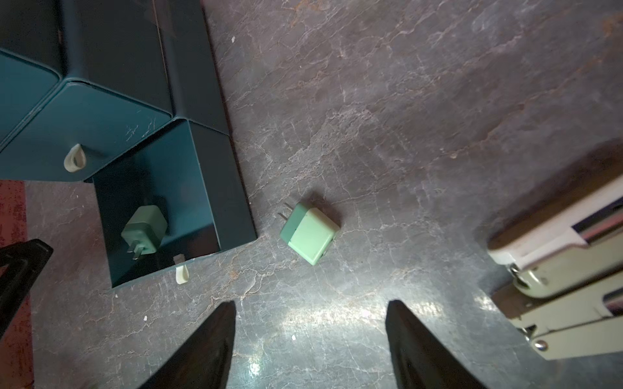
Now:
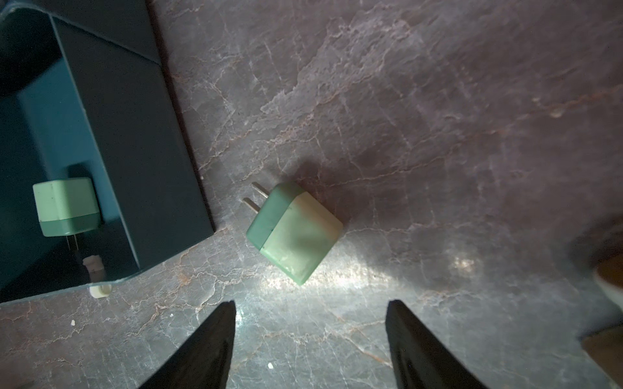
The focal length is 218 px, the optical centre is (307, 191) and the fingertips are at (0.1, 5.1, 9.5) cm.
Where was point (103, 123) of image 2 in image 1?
[206, 170]
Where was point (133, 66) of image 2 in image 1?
[218, 139]
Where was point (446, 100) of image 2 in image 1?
[394, 151]
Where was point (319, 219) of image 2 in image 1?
[324, 222]
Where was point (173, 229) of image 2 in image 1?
[236, 231]
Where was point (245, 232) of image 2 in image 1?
[277, 235]
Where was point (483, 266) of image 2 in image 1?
[427, 249]
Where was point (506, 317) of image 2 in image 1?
[446, 283]
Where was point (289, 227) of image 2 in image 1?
[306, 227]
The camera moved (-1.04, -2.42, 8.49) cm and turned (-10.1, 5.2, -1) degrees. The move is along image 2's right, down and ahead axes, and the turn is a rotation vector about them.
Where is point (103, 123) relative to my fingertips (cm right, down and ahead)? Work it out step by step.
Same point in image 1: (206, 170)
Lens distortion: small
With the camera's turn undone = (206, 170) rotated by (10.1, -5.2, 1) degrees = (177, 126)
Shift in x = 177 - 103 = 74 px
Pixels from centre = 177 - 307 = -130 px
Depth = (focal length × move right - pixels from centre × move ahead) / shift = (218 × (-1.04) - (-130) × 8.49) / 74 = (-226.72 - (-1103.7)) / 74 = 876.98 / 74 = 11.9 cm
Right of the camera ≈ -11.2 cm
Down from the camera ≈ -3.4 cm
From the fingertips = (right, down, depth) - fingertips = (-11.2, -3.4, 11.9) - (0.1, 5.1, 9.5) = (-11.3, -8.5, 2.4) cm
Between the fingers? no
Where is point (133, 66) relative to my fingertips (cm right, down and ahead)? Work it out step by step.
Same point in image 1: (218, 139)
Lens distortion: small
With the camera's turn undone = (218, 139) rotated by (10.1, -5.2, 1) degrees = (189, 91)
Shift in x = 189 - 133 = 56 px
Pixels from centre = 189 - 307 = -118 px
Depth = (focal length × move right - pixels from centre × move ahead) / shift = (218 × (-1.04) - (-118) × 8.49) / 56 = (-226.72 - (-1001.82)) / 56 = 775.1 / 56 = 13.8 cm
Right of the camera ≈ -11.1 cm
Down from the camera ≈ -7.4 cm
From the fingertips = (right, down, depth) - fingertips = (-11.1, -7.4, 13.8) - (0.1, 5.1, 9.5) = (-11.2, -12.5, 4.3) cm
Between the fingers? no
